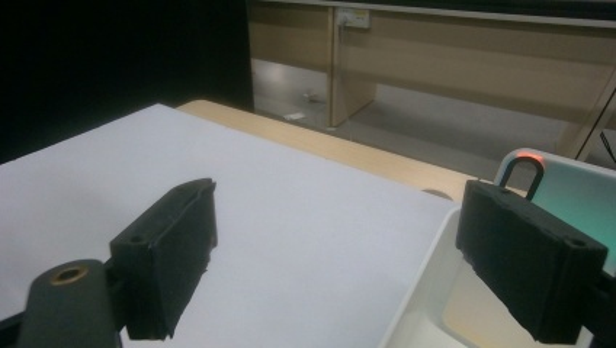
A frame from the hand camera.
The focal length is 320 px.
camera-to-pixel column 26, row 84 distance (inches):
34.3
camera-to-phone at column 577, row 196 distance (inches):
7.1
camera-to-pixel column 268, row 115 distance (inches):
81.7
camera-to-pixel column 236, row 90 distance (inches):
59.5
